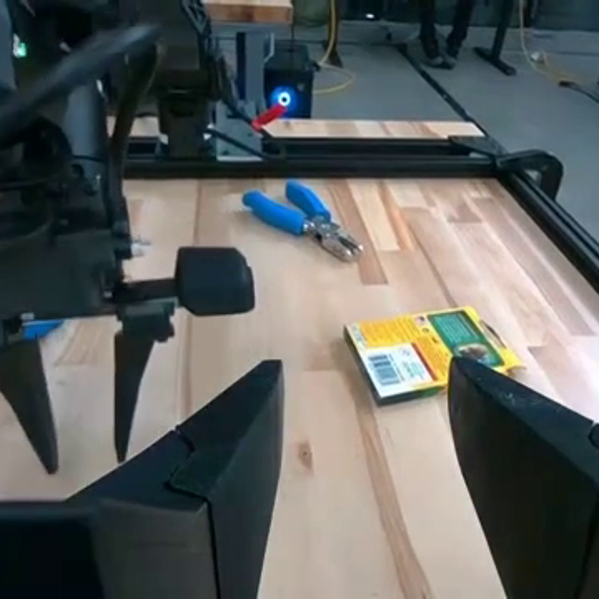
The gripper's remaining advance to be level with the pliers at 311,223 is 16.3 in.
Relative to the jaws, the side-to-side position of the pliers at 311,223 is 0.9 in left.
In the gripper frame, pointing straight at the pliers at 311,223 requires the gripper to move down.
